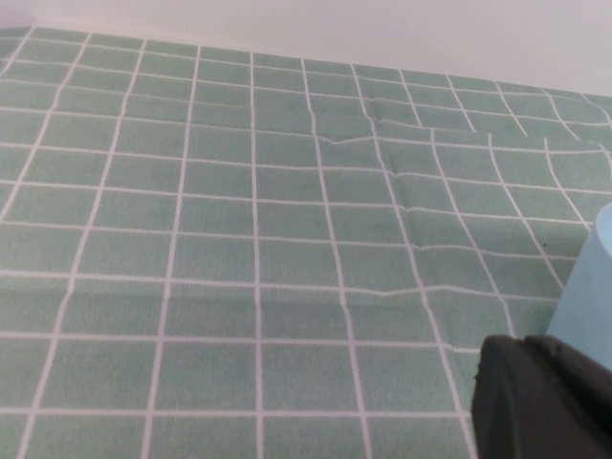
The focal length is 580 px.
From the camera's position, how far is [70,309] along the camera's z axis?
0.312 meters

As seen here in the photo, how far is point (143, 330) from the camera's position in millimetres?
308

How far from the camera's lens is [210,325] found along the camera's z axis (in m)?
0.316

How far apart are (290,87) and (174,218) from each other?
226mm

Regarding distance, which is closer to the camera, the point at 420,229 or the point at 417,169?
the point at 420,229

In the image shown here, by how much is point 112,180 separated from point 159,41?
0.242 m

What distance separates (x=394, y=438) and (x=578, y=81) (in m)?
0.521

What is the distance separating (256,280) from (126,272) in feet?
0.247

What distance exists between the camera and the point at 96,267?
33.7 centimetres

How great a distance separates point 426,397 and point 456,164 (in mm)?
240

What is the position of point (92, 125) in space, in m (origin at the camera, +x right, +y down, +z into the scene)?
(-0.160, -0.086, 0.448)

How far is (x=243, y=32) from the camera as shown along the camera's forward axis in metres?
0.589

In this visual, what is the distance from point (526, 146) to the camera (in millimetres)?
520

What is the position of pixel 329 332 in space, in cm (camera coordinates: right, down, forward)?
(1.6, 5.3, 32.1)

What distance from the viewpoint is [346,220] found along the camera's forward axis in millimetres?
400

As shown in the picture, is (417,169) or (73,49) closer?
(417,169)

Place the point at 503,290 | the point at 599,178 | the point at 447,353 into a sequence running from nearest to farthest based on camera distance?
the point at 447,353
the point at 503,290
the point at 599,178

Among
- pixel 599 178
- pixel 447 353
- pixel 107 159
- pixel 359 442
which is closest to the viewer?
pixel 359 442

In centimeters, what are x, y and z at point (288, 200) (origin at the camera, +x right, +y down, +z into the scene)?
(-0.9, -2.6, 41.0)

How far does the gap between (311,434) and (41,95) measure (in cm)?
35.6

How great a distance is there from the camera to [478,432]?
0.113 m

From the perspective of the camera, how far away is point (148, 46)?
0.572 meters

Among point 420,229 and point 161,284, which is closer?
point 161,284
